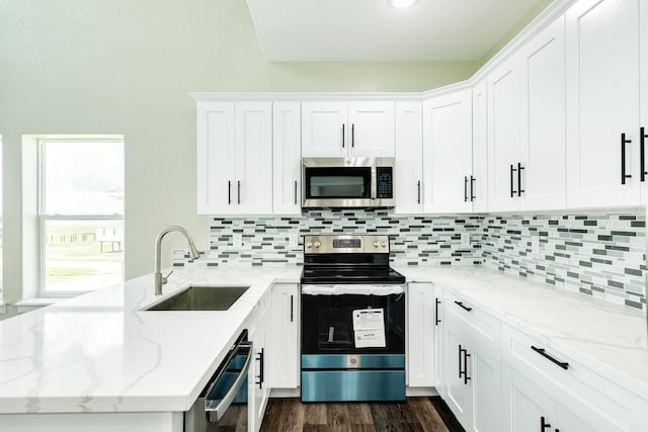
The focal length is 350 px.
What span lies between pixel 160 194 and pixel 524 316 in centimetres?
270

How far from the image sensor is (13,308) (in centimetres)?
287

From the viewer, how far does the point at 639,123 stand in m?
1.11

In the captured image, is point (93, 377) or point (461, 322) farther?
point (461, 322)

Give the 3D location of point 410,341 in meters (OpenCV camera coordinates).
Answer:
(0.59, 0.85, 2.37)

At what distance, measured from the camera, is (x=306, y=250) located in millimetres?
2824

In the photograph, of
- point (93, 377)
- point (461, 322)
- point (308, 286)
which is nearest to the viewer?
point (93, 377)

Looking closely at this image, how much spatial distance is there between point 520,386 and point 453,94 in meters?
1.92

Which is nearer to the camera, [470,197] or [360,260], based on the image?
[470,197]

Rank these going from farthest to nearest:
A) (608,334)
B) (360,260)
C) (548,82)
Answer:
1. (360,260)
2. (548,82)
3. (608,334)

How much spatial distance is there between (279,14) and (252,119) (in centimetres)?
72

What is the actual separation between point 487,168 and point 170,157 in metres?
2.43

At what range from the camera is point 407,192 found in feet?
8.61

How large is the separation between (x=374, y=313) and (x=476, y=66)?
220 cm

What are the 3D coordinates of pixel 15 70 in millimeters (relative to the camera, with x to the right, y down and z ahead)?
(-2548, -1205, 2873)

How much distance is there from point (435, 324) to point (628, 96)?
1.65 meters

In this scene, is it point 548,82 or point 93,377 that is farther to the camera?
point 548,82

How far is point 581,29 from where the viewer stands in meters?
1.38

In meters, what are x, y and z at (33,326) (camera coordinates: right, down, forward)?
(-1.04, 0.40, 1.25)

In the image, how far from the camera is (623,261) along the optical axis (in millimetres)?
1572

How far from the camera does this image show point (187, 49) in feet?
9.53

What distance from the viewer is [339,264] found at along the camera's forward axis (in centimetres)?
281

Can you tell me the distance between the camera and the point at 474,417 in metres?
1.80
